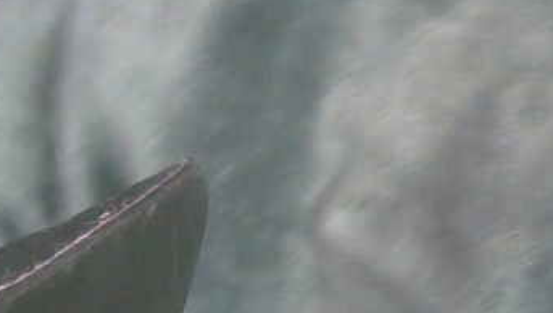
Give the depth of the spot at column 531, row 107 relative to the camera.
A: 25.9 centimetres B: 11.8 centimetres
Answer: A
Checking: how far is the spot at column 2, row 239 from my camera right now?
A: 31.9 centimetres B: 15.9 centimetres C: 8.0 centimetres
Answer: A
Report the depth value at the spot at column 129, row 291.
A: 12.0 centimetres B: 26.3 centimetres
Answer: A
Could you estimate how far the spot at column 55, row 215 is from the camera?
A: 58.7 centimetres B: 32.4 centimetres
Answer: B
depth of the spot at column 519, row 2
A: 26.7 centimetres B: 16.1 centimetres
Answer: A
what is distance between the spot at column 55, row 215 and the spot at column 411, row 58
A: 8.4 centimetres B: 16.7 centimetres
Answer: B
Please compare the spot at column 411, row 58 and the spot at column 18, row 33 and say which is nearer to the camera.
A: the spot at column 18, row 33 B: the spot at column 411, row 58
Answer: B
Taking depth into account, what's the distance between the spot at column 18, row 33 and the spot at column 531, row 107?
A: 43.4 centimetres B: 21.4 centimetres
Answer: B
